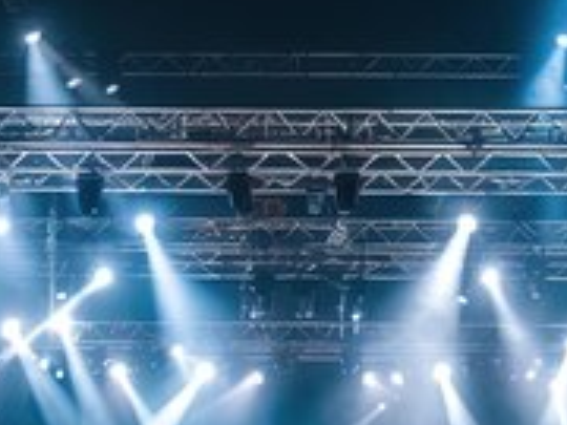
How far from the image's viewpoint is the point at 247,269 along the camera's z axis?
95.1 feet

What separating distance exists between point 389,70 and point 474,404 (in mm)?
11964

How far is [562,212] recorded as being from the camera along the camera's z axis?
26.4 metres

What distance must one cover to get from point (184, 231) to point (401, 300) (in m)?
5.87

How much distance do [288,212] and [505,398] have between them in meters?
9.69

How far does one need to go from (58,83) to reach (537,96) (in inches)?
294

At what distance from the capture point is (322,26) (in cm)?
2197

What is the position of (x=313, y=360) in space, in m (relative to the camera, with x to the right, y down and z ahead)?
(0.66, 3.24, 31.59)

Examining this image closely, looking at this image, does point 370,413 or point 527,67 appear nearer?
point 527,67

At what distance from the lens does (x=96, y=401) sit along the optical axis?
105ft

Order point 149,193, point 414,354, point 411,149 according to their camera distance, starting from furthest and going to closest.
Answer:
point 414,354
point 149,193
point 411,149

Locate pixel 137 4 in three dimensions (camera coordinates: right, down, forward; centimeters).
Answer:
(-214, -303, 2165)

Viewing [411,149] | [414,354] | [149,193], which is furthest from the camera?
[414,354]

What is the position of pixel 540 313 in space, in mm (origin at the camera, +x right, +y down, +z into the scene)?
(5063, 1988, 28478)

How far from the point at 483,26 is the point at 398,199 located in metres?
6.19

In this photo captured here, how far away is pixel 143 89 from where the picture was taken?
76.7 ft

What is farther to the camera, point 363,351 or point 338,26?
point 363,351

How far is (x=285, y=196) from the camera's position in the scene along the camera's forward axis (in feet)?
80.6

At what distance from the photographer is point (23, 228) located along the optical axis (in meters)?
27.2

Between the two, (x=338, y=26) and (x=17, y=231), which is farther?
(x=17, y=231)

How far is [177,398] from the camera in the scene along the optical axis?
3242 cm

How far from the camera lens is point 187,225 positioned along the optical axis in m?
26.0

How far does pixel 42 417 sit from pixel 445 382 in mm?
8949
